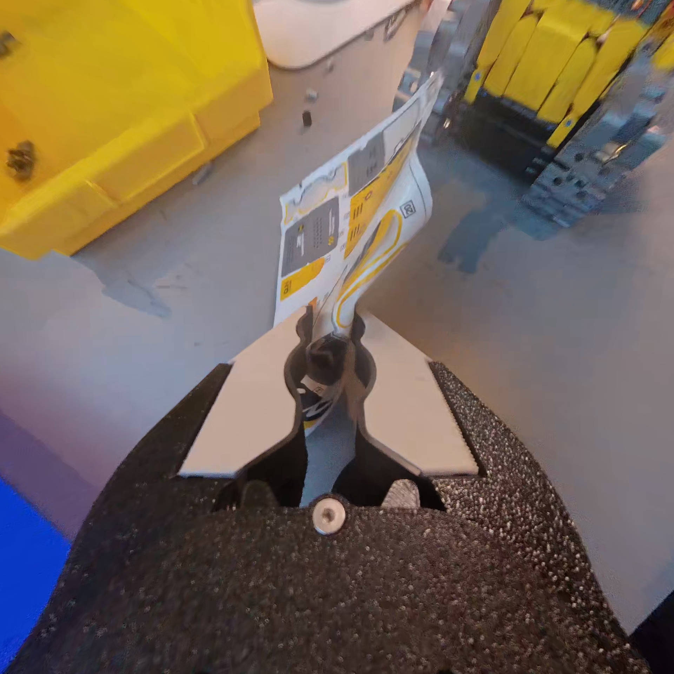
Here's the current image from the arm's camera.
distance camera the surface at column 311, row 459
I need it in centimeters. 17
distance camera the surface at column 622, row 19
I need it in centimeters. 13
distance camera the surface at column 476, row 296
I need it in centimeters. 20
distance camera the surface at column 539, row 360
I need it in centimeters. 18
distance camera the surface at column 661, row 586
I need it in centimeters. 15
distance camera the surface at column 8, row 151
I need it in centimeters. 23
